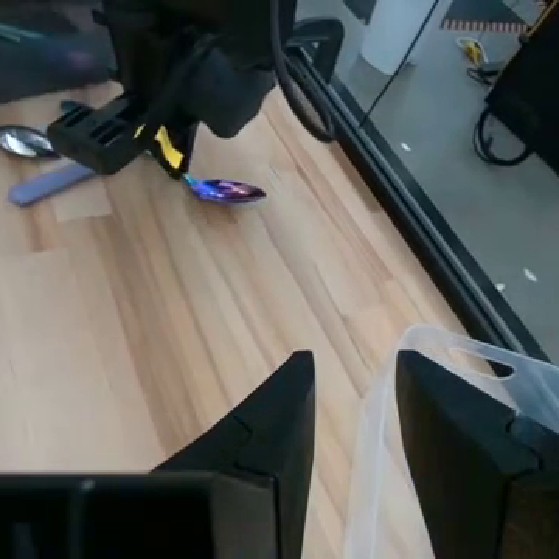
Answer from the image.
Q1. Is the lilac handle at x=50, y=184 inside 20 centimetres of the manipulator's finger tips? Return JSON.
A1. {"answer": false}

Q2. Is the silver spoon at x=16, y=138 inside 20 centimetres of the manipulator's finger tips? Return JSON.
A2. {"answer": false}

